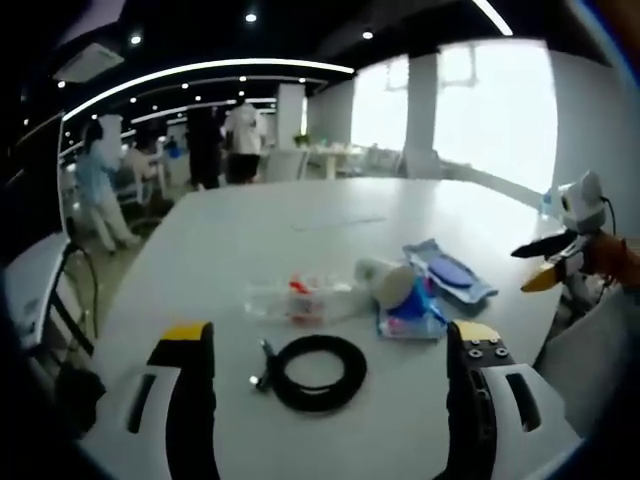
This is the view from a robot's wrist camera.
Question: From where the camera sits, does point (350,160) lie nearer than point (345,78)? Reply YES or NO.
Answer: YES.

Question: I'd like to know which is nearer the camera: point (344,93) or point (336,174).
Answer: point (336,174)

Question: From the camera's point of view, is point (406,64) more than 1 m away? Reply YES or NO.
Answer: YES.

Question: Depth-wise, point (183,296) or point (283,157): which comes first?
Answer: point (183,296)

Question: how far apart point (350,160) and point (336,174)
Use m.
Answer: 0.35

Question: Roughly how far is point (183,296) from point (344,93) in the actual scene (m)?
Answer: 5.33

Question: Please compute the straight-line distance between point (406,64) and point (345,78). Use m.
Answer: 2.05

